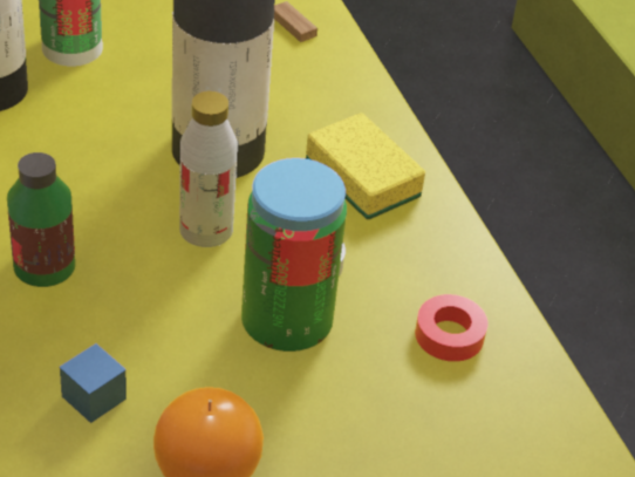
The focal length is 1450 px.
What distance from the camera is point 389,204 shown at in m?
1.310

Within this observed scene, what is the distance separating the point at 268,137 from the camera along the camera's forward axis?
4.527ft

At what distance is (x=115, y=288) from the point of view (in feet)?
4.011

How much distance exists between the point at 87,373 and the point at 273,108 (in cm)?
40.4

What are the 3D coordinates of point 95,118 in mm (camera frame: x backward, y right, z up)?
(-1380, -211, 114)

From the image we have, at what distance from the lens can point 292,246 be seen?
1.096 metres

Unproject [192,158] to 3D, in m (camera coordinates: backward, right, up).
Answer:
(-1.200, -0.103, 0.066)

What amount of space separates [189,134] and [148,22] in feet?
1.104

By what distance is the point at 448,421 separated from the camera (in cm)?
114.6

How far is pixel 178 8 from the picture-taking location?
4.015 ft

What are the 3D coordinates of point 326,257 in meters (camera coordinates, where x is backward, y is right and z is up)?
(-1.115, 0.007, -0.014)

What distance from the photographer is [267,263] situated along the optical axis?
111.6cm

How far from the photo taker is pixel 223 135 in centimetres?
119.4

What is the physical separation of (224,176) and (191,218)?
5.6cm

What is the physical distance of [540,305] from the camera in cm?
237.3
